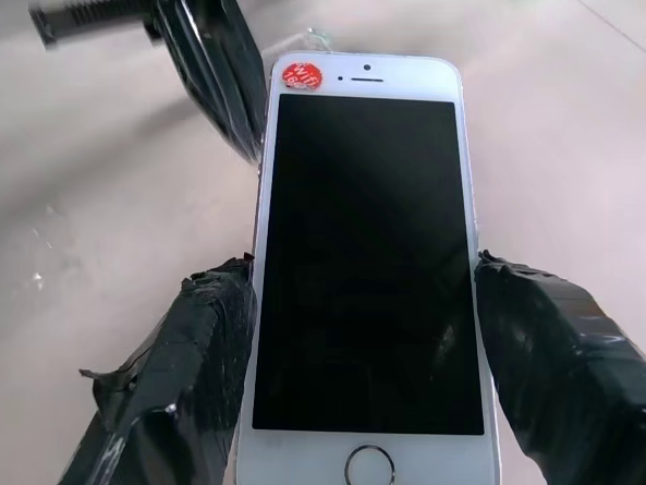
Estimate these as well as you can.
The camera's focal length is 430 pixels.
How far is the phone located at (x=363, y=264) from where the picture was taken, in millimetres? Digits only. 99
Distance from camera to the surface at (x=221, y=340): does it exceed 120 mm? Nope.
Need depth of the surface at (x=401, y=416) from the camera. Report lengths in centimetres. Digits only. 8.8
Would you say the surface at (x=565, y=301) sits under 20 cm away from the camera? Yep.
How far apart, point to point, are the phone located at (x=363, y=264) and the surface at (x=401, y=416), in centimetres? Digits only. 3.3
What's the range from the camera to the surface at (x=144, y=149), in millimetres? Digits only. 206
